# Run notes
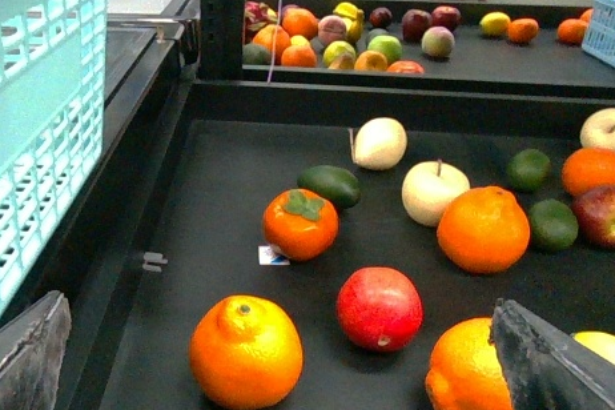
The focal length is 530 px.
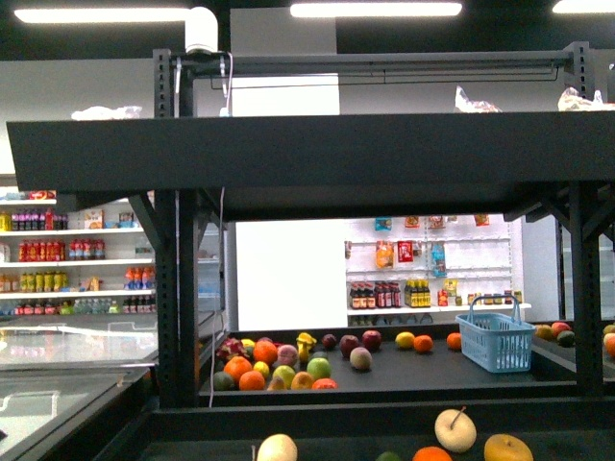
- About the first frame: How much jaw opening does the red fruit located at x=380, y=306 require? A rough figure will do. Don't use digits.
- Eighty-five millimetres.
